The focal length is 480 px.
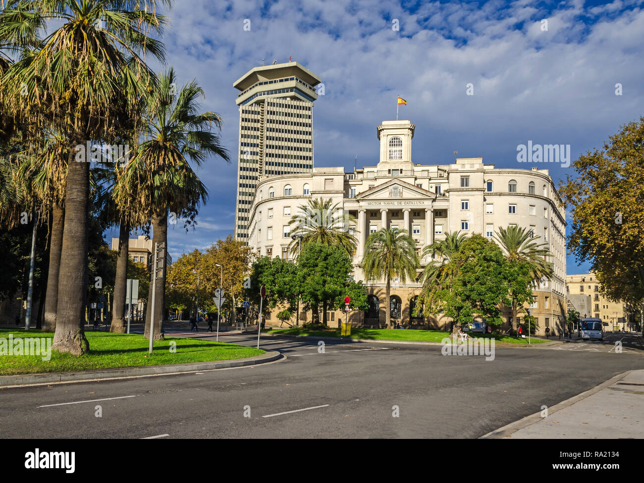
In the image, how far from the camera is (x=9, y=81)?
14.2 metres

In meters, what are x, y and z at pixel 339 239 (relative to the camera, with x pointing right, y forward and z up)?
(1.86, 50.47, 0.26)

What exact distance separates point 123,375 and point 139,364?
1.30 meters

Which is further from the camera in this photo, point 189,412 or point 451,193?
point 451,193

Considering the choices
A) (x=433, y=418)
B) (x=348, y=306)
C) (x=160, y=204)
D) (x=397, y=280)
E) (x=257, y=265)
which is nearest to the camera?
(x=433, y=418)

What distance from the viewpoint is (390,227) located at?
71500mm

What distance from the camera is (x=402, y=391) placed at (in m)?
11.4

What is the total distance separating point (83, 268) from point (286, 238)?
198 feet

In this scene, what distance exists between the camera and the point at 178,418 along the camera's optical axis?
25.9 feet

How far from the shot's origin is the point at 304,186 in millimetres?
76500

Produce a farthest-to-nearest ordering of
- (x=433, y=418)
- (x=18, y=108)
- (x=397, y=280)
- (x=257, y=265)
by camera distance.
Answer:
1. (x=397, y=280)
2. (x=257, y=265)
3. (x=18, y=108)
4. (x=433, y=418)

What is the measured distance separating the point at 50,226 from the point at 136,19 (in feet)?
79.8

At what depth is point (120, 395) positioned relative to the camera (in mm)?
10219

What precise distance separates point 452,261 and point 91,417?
37.9 metres

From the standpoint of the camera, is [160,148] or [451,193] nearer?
[160,148]

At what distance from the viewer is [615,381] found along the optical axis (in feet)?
45.9

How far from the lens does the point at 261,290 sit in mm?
23094

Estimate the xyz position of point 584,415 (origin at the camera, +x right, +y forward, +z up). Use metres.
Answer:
(4.56, 8.29, -3.03)

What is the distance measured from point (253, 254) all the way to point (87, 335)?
43368mm

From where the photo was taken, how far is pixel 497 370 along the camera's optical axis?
16875 millimetres

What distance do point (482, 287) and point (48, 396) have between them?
33181 mm

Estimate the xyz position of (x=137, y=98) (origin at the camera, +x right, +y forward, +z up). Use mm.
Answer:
(-5946, 15391, 4625)

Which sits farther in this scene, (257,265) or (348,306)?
(257,265)
